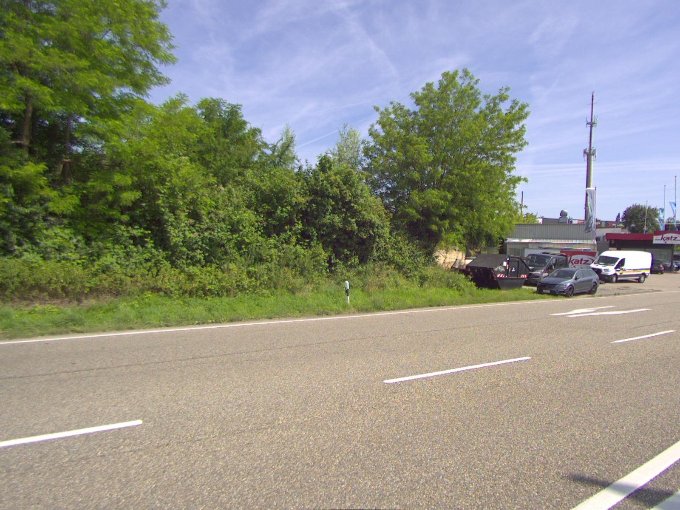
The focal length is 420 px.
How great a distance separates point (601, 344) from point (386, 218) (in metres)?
13.0

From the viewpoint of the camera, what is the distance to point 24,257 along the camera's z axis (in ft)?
40.6

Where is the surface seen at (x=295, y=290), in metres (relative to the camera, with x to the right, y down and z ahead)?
(-1.65, 1.27, 15.64)

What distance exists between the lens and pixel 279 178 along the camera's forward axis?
664 inches

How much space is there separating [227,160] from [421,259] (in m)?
10.7

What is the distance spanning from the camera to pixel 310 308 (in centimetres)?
1331

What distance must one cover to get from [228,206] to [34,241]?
19.9 ft

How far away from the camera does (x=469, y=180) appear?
832 inches

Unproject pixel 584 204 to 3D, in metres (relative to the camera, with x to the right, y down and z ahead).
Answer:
(21.92, -4.37, 36.56)

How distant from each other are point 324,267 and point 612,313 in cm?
1096

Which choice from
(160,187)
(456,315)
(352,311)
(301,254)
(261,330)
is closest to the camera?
(261,330)

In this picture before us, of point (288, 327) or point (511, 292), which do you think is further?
point (511, 292)

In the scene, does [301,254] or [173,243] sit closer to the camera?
[173,243]

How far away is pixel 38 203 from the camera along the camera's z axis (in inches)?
514

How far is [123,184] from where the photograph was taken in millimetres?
14575

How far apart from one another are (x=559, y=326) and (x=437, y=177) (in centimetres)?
1334

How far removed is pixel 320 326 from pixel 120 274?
7.01m

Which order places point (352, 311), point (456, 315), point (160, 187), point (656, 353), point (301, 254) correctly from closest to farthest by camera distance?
point (656, 353), point (456, 315), point (352, 311), point (160, 187), point (301, 254)

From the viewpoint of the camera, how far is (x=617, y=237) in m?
55.6

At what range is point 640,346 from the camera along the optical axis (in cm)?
770

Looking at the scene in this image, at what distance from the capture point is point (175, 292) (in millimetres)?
13497

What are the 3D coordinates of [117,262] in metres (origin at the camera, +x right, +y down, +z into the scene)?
(-7.33, 0.26, 14.16)

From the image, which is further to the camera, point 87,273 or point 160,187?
point 160,187
